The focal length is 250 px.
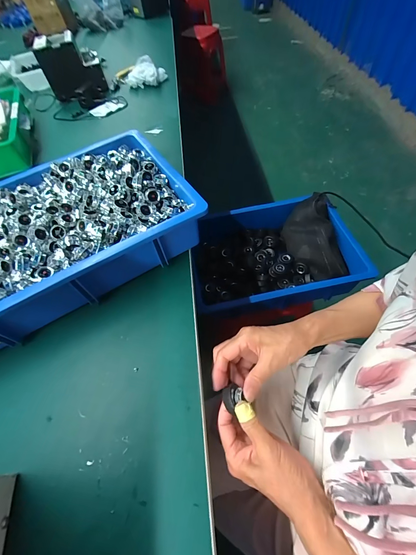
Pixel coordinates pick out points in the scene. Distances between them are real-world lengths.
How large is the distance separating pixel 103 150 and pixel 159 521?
0.598 meters

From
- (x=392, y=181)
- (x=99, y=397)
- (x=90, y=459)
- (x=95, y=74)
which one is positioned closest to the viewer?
(x=90, y=459)

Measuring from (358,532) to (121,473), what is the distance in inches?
9.72

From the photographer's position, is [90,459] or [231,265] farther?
[231,265]

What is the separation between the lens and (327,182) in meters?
1.543

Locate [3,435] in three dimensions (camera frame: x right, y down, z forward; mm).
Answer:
(-264, 204, 329)

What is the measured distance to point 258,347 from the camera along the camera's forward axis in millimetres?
353

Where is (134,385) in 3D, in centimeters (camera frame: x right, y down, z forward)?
(-9.9, 14.6, 34.4)

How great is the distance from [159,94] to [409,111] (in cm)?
187.2

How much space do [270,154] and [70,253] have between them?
5.572 feet

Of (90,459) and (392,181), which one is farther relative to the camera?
(392,181)

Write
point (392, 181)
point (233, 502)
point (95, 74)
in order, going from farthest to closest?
point (392, 181)
point (95, 74)
point (233, 502)

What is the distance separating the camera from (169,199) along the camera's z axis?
424 millimetres

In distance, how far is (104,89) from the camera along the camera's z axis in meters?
0.841

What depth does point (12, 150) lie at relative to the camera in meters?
0.601

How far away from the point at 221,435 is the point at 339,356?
0.752ft

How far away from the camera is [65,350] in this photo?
382 mm

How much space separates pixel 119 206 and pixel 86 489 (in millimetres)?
363

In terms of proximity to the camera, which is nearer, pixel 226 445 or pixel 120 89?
pixel 226 445

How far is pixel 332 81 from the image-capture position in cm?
214.8

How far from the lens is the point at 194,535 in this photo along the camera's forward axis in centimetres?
25.6

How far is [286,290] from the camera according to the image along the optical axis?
0.600 meters

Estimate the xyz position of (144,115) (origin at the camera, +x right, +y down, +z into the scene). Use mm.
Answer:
(-193, -489, 769)
